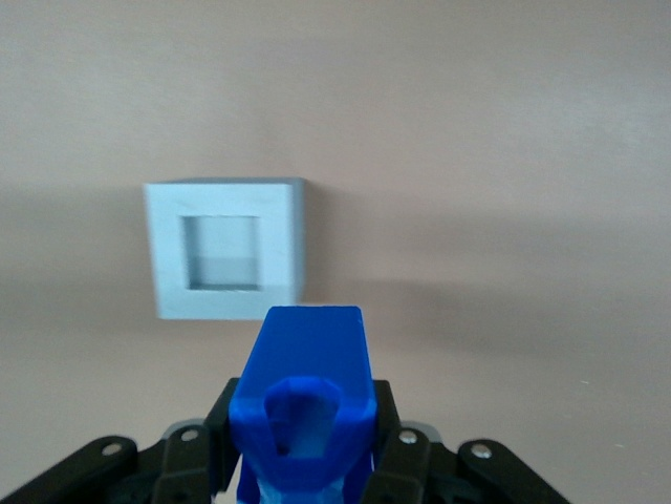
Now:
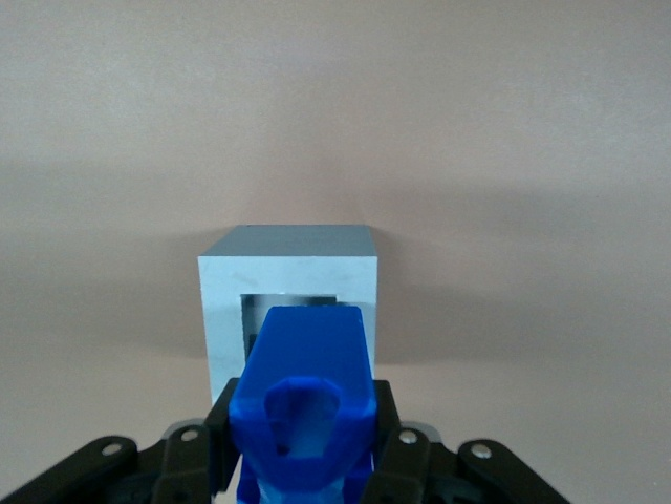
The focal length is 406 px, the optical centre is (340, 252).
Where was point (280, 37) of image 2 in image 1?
[225, 20]
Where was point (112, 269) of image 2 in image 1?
[89, 217]
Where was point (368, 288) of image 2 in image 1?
[281, 211]
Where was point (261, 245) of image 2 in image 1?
[203, 183]
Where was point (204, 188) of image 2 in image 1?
[165, 147]
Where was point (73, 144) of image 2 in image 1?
[57, 110]
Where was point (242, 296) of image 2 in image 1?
[183, 218]
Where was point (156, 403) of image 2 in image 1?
[127, 339]
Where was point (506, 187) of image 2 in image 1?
[419, 144]
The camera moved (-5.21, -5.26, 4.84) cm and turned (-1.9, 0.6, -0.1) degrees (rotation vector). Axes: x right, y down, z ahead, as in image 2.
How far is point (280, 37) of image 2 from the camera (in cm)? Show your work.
Same point in image 1: (225, 20)
Lens distortion: small
With the camera's turn undone = (225, 20) rotated by (1.9, -0.6, 0.1) degrees = (218, 1)
Disparity in x = 218 - 280 = -62 px
Pixels from centre = 218 - 340 = -122 px
Depth = (focal length · move right - pixels from centre · move ahead) / disparity = (406 · (-5.21) - (-122) · 4.84) / (-62) = (-2115.26 - (-590.48)) / (-62) = -1524.78 / (-62) = 24.6 cm
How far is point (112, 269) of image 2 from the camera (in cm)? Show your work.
Same point in image 1: (89, 217)
Lens distortion: small
With the camera's turn undone = (89, 217) rotated by (1.9, -0.6, 0.1) degrees = (82, 203)
Disparity in y = 203 - 269 = -66 px
Pixels from centre = 203 - 252 = -49 px
Depth = (focal length · move down - pixels from centre · move ahead) / disparity = (406 · (-5.26) - (-49) · 4.84) / (-66) = (-2135.56 - (-237.16)) / (-66) = -1898.4 / (-66) = 28.8 cm
